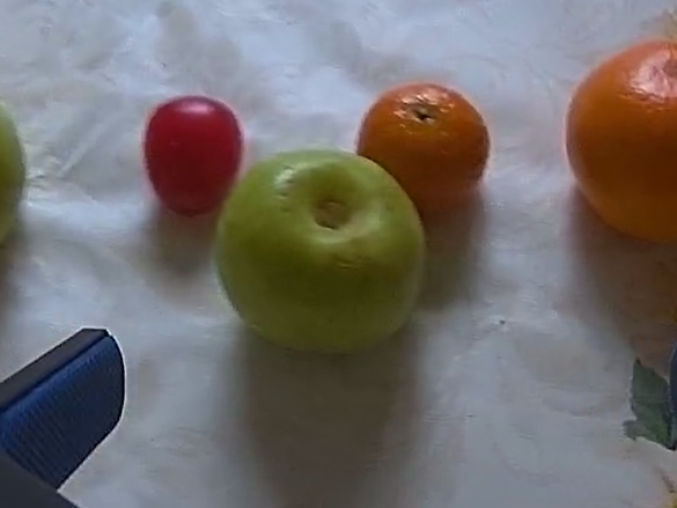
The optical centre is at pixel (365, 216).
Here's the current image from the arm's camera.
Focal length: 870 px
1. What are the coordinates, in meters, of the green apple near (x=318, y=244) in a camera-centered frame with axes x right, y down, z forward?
(-0.015, 0.025, 0.189)
